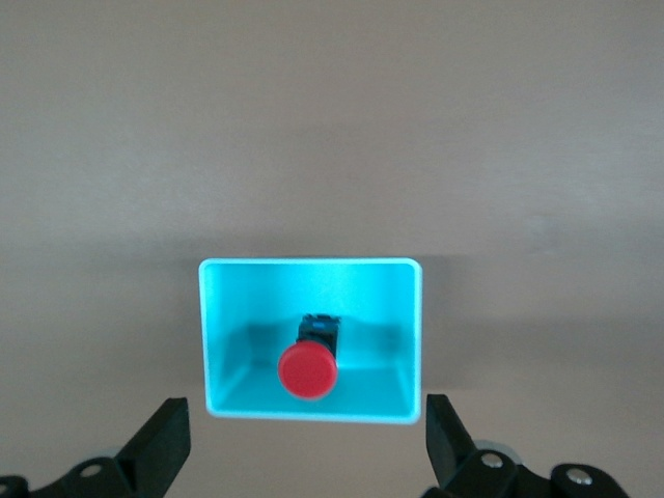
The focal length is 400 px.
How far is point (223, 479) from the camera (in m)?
0.35
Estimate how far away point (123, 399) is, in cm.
35.5
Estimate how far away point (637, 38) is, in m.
0.29
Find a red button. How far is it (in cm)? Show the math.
Pixel: (307, 365)
Edges: (287, 349), (329, 391)
Apparent size = √((329 - 287)² + (391 - 349)²) = 59 px
True size ≈ 3.8 cm
Distance from the camera = focal length × true size / apparent size = 400 × 3.8 / 59 = 25.8 cm
